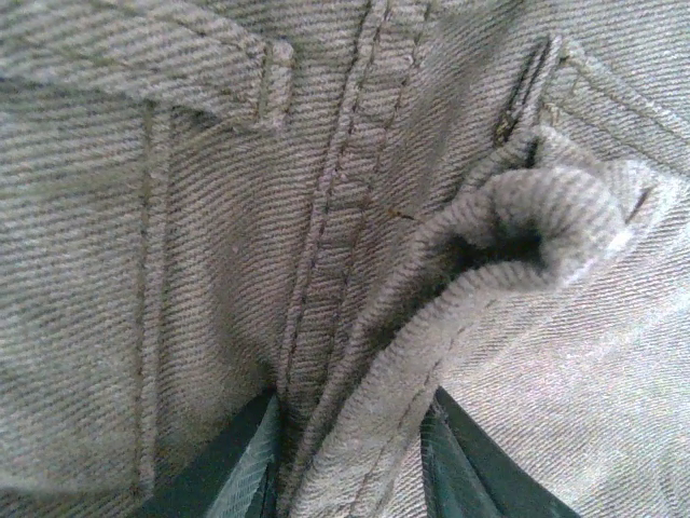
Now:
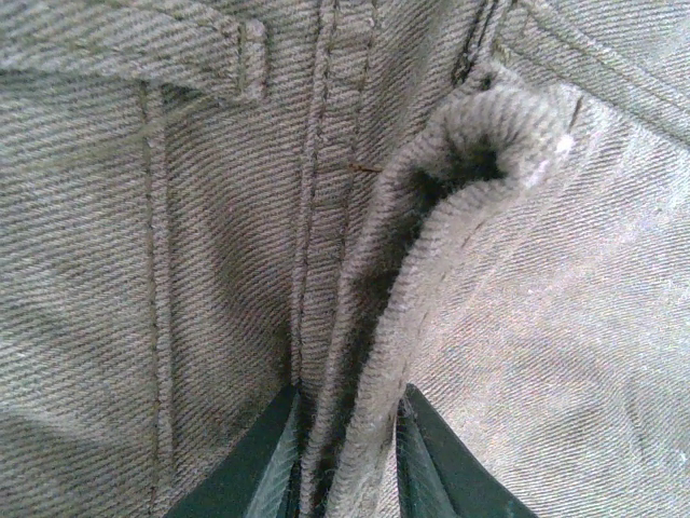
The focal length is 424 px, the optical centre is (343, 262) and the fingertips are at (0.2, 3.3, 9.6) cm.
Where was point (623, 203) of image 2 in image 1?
[681, 273]
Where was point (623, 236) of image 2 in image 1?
[676, 306]
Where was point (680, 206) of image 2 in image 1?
out of view
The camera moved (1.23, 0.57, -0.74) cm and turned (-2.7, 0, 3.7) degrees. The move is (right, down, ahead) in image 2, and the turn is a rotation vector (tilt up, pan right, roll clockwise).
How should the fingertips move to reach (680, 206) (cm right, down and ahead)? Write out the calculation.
In image 1: out of view, so can't triangulate
Depth by eye ≈ 12.4 cm
Right of the camera ≈ 10.0 cm
Down from the camera ≈ -1.7 cm
Offset = (right, down, depth) − fingertips = (10.0, -1.7, 12.4) − (0.2, 3.3, 9.6) = (9.8, -5.0, 2.8) cm
If I closed now, would that point be between the fingertips? no
